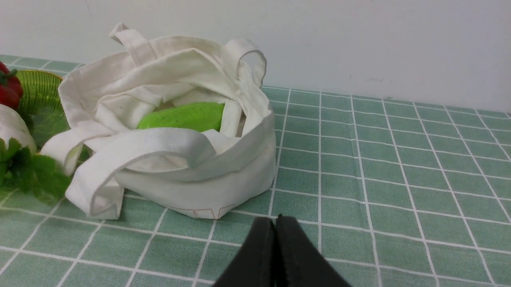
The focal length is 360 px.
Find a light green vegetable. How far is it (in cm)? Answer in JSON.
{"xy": [196, 116], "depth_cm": 41.5}
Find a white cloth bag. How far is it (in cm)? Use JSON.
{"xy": [196, 170], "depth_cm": 29.0}
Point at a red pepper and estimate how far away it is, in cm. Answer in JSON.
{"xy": [11, 90], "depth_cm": 40.5}
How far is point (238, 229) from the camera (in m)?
0.34
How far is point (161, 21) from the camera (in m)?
0.55
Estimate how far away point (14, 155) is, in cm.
31.4
